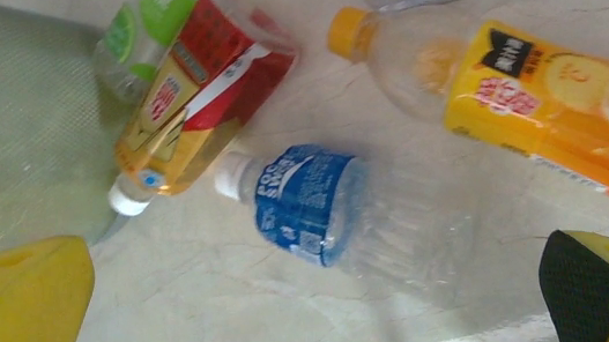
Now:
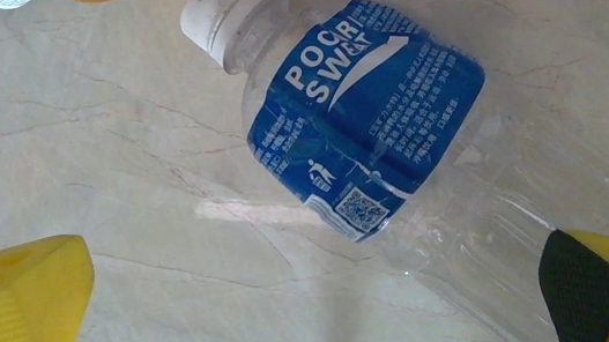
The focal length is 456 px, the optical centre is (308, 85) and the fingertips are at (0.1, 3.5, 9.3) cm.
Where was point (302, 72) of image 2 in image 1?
[263, 187]
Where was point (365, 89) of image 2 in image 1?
[290, 185]
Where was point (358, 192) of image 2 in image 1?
[306, 233]
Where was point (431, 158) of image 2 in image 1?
[327, 204]
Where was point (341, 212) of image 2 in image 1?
[303, 247]
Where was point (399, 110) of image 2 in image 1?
[307, 188]
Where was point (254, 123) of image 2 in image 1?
[255, 220]
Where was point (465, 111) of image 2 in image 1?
[337, 178]
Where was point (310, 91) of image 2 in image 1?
[268, 194]
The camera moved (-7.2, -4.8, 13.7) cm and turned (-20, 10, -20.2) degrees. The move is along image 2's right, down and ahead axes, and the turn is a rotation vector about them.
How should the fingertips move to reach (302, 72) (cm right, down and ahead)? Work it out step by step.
In image 1: (263, 187)
Lens distortion: small
Corrected for the turn = (263, 187) rotated by (20, -10, 20.2) degrees = (177, -7)
Shift in x = 177 − 302 = -125 px
Pixels from centre = 177 − 308 = -131 px
Depth = (focal length × move right − pixels from centre × move ahead) ÷ shift = (456 × (-7.2) − (-131) × 13.7) ÷ (-125) = (-3283.2 − (-1794.7)) ÷ (-125) = -1488.5 ÷ (-125) = 11.9 cm
Right of the camera = (x − centre x) × depth ÷ focal length = (302 − 308) × 11.9 ÷ 456 = -0.2 cm
Down from the camera = (y − centre y) × depth ÷ focal length = (72 − 85) × 11.9 ÷ 456 = -0.3 cm
Offset = (right, down, depth) − fingertips = (-0.2, -0.3, 11.9) − (0.1, 3.5, 9.3) = (-0.3, -3.8, 2.6) cm
Between the fingers? no
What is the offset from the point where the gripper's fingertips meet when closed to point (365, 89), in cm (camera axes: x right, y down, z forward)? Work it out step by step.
In image 1: (290, 185)
Lens distortion: small
Corrected for the turn = (290, 185) rotated by (20, -10, 20.2) degrees = (204, 0)
Shift in x = 204 − 365 = -161 px
Pixels from centre = 204 − 308 = -104 px
Depth = (focal length × move right − pixels from centre × move ahead) ÷ shift = (456 × (-7.2) − (-104) × 13.7) ÷ (-161) = (-3283.2 − (-1424.8)) ÷ (-161) = -1858.4 ÷ (-161) = 11.5 cm
Right of the camera = (x − centre x) × depth ÷ focal length = (365 − 308) × 11.5 ÷ 456 = 1.4 cm
Down from the camera = (y − centre y) × depth ÷ focal length = (89 − 85) × 11.5 ÷ 456 = 0.1 cm
Offset = (right, down, depth) − fingertips = (1.4, 0.1, 11.5) − (0.1, 3.5, 9.3) = (1.3, -3.4, 2.2) cm
Between the fingers? no
